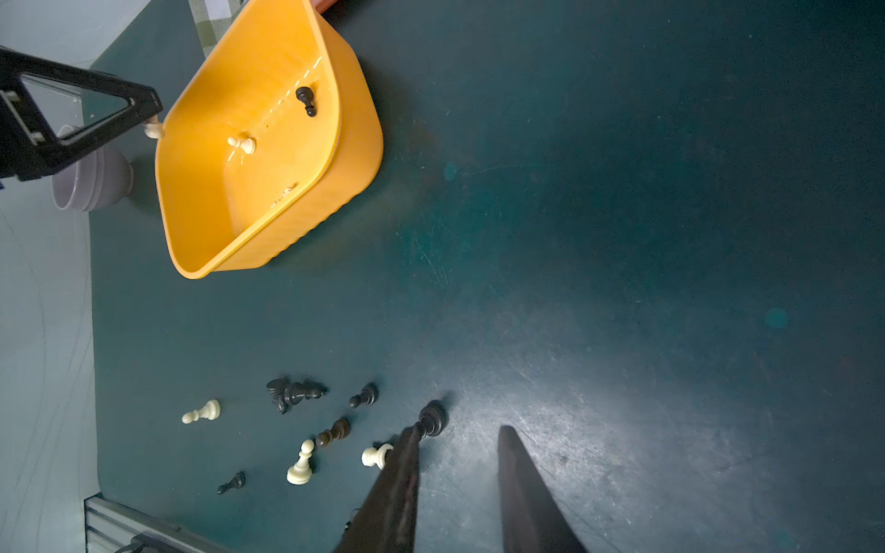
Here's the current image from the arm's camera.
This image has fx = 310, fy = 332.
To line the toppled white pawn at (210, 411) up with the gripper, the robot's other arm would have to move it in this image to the right.
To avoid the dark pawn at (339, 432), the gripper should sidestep right.
